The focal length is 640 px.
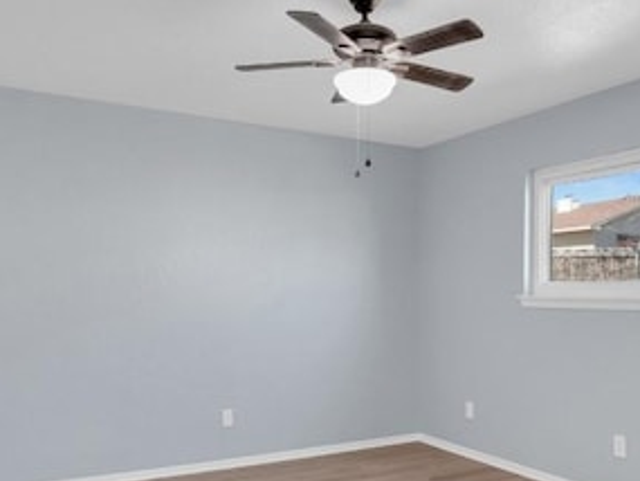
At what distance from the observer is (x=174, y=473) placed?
431 centimetres

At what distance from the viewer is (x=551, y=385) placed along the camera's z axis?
4.08 m

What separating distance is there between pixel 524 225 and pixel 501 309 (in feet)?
2.03

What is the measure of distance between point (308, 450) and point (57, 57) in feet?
10.2

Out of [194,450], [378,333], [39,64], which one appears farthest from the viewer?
[378,333]

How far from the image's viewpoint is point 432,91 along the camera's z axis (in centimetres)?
394

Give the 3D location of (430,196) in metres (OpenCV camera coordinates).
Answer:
(0.93, -0.35, 5.38)

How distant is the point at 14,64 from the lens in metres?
3.67

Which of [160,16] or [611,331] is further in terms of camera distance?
[611,331]

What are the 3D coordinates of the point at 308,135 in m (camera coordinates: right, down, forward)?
(-0.07, -0.78, 5.04)

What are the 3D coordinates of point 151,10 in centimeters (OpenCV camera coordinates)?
(-72, -98, 293)

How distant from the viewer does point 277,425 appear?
469cm

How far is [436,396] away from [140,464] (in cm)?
235

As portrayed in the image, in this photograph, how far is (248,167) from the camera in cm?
478

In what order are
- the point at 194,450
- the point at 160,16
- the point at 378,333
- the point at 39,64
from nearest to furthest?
the point at 160,16 < the point at 39,64 < the point at 194,450 < the point at 378,333

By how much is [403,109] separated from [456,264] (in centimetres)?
136

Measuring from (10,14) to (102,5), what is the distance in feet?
1.50

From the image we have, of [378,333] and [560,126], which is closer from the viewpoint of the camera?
[560,126]

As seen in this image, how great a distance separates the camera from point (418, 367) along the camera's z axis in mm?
5345

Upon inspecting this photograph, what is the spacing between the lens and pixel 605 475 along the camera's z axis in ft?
12.0

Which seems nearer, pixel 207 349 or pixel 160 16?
pixel 160 16

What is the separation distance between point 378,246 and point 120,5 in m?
2.94

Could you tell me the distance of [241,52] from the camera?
3.38 metres
